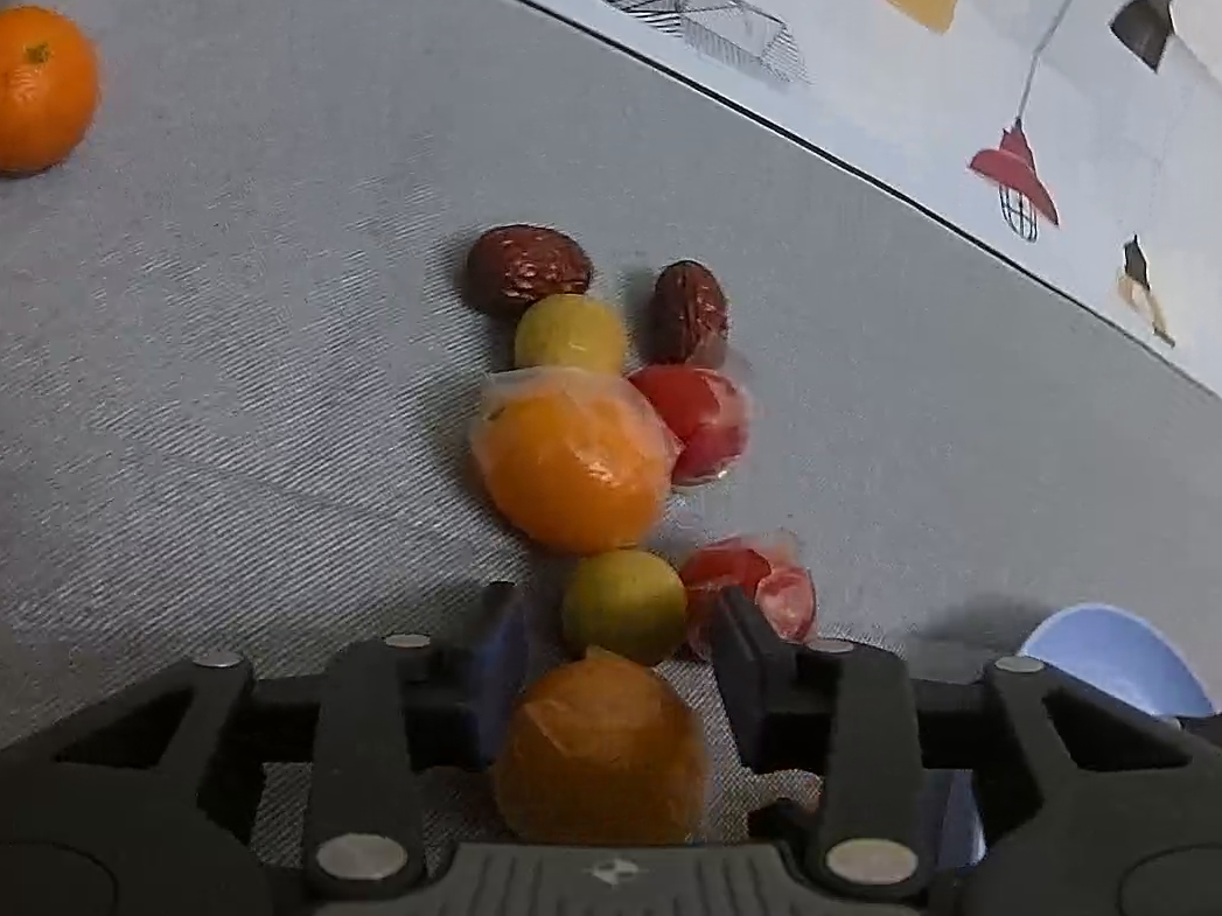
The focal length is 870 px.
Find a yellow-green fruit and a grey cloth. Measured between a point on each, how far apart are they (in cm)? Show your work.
Yellow-green fruit: pixel (625, 602), depth ≈ 15.9 cm
Grey cloth: pixel (119, 412), depth ≈ 14.8 cm
Difference in the image plane ≈ 10.4 cm
Depth difference = 15.9 - 14.8 = 1.1 cm
Straight-line distance = √(difference in the image plane² + depth difference²) = √(10.4² + 1.1²) = 10.5 cm
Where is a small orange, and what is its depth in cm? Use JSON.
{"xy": [21, 75], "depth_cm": 14.1}
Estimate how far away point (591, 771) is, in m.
0.129
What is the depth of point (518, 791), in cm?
13.2
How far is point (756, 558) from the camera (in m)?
0.180
